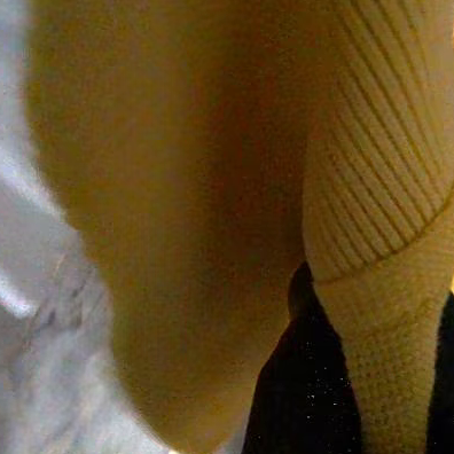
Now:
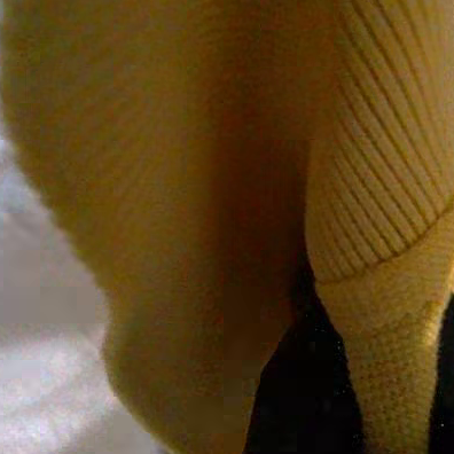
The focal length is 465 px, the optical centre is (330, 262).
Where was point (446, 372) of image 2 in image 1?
on the gripper
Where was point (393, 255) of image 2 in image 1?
moved
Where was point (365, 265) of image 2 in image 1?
moved
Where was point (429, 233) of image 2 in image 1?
moved
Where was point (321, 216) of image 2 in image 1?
on the gripper
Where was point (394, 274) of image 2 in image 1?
moved
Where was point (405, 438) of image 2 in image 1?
moved
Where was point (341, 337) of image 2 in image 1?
on the gripper
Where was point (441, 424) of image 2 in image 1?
on the gripper
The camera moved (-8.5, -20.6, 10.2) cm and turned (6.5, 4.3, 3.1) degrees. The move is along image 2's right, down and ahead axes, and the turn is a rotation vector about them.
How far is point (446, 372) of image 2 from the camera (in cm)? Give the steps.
In image 1: it moves with the camera, so can't triangulate
Depth ~ 6.1 cm
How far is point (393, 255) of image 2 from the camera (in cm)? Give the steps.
In image 1: it moved, so can't triangulate
Depth ~ 5.5 cm
